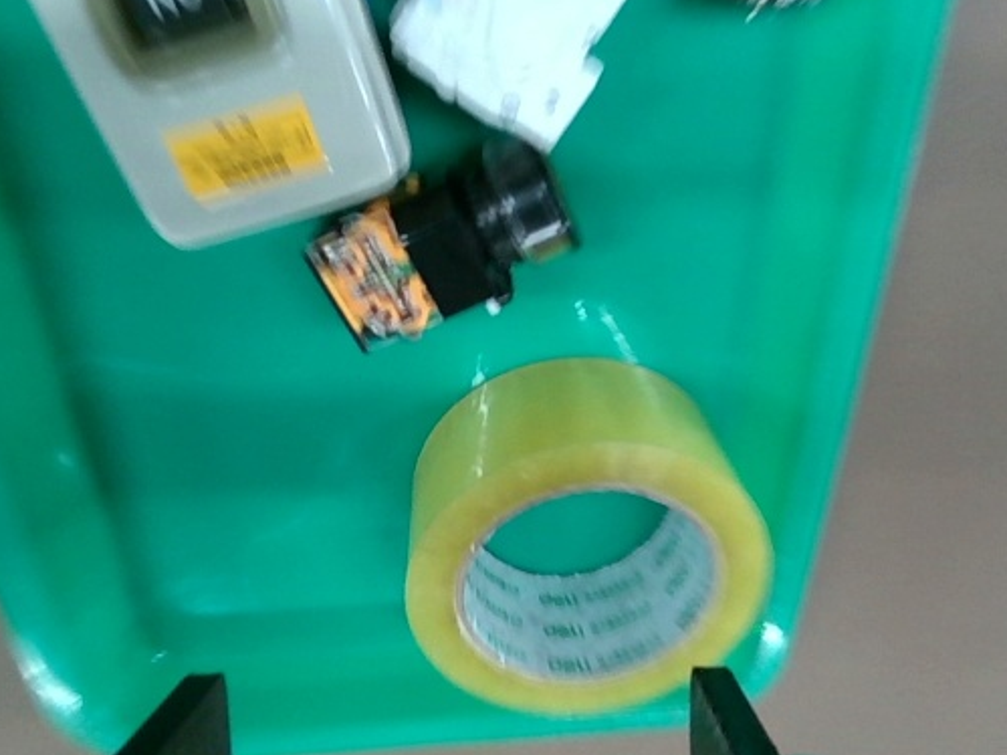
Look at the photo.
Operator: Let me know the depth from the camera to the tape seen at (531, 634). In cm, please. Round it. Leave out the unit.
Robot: 27
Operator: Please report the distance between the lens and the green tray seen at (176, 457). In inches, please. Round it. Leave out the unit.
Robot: 10
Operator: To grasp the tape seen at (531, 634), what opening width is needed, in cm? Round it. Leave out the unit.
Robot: 10
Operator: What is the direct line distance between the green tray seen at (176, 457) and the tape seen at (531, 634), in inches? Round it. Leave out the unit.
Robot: 5
